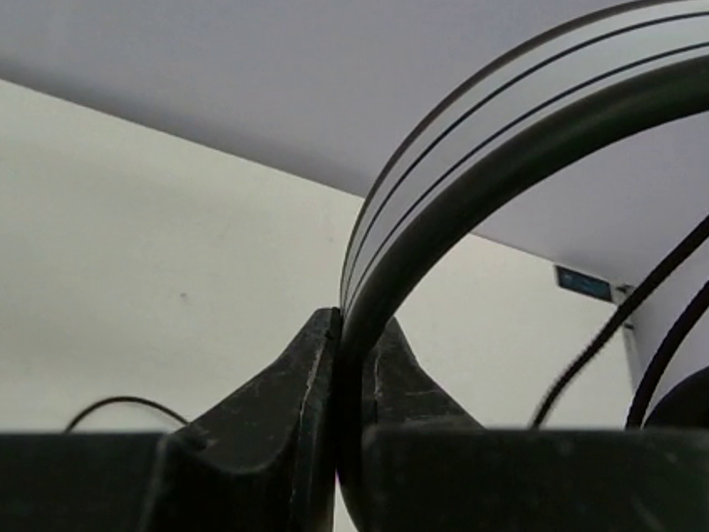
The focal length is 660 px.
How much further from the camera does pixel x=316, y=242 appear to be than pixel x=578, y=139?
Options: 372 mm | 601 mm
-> 601 mm
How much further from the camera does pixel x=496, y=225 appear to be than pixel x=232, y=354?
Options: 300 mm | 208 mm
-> 208 mm
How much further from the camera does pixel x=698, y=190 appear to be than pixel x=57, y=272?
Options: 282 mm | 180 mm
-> 180 mm
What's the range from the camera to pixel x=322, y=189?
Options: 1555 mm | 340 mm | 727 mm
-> 727 mm
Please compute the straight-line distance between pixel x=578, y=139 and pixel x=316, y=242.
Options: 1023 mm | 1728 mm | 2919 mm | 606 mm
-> 606 mm
